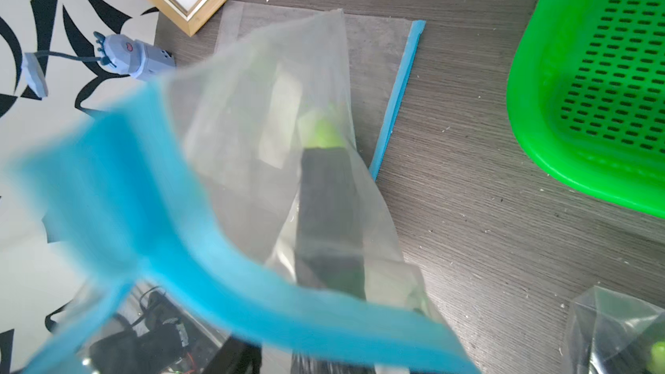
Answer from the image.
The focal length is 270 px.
Tell me whether the jaws would still fall short of the green basket near 621,76 once pushed 10 cm along their axis. Yes
Tell me the sideways offset of the green basket near 621,76 relative to the end effector. Tell me briefly. It's 23.0 cm right.
